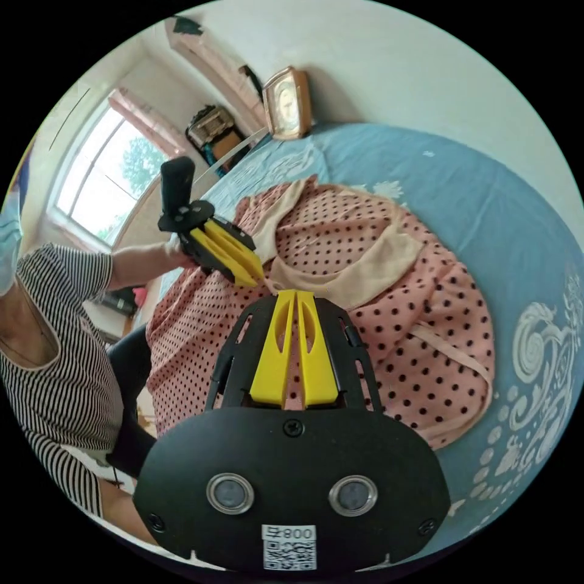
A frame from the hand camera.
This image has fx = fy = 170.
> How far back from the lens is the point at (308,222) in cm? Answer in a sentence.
Measured from the camera, the point at (308,222) is 24.1 cm away.
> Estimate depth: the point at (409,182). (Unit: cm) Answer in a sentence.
The distance between the lens and the point at (409,182) is 19.3 cm.
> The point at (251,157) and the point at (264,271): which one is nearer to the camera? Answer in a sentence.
Of the point at (251,157) and the point at (264,271), nearest the camera position is the point at (264,271).
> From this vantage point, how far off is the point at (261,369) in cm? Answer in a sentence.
The point at (261,369) has a depth from the camera of 6.7 cm.
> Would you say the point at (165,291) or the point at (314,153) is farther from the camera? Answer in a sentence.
Between the point at (165,291) and the point at (314,153), the object deeper in the scene is the point at (165,291).
